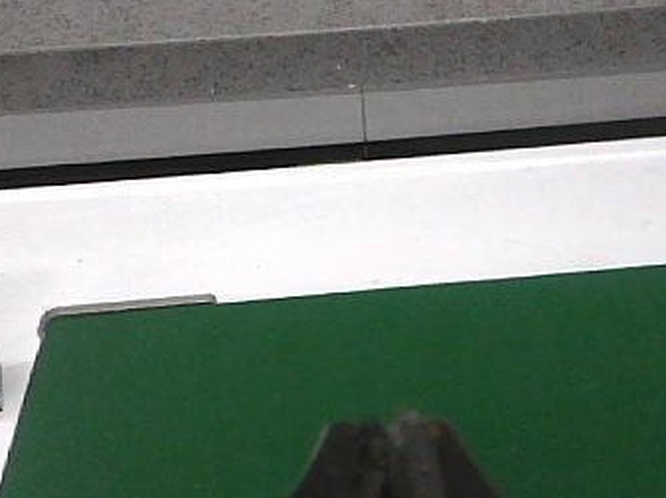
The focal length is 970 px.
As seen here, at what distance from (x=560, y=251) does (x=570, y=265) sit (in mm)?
12

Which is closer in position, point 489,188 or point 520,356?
point 520,356

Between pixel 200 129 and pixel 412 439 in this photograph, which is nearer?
pixel 412 439

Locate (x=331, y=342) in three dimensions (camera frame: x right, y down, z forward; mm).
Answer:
(-1, 40, 412)

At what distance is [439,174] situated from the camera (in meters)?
0.612

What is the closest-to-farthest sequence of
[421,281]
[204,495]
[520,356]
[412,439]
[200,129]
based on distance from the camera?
[412,439] → [204,495] → [520,356] → [421,281] → [200,129]

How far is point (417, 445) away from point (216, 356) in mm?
317

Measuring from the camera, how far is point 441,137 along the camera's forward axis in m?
0.627

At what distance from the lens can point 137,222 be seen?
0.598 meters

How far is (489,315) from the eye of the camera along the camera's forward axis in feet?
1.360

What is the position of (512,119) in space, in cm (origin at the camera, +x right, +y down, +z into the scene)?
(11.5, -8.3, 61.7)

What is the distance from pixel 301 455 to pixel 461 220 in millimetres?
242

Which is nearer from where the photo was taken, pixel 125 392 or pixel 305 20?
pixel 125 392

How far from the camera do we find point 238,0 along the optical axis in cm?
60.0

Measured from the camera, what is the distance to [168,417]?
15.33 inches

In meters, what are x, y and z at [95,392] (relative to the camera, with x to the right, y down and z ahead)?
(-0.097, 0.059, 0.403)

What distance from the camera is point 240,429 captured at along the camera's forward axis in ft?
1.253

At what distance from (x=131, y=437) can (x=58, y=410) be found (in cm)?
3.5

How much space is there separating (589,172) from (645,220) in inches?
2.14

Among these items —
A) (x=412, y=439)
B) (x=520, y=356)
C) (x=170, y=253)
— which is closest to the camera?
(x=412, y=439)

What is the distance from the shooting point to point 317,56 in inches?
22.63

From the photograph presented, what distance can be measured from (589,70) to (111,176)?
31.0 centimetres

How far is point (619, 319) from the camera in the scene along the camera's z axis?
405mm
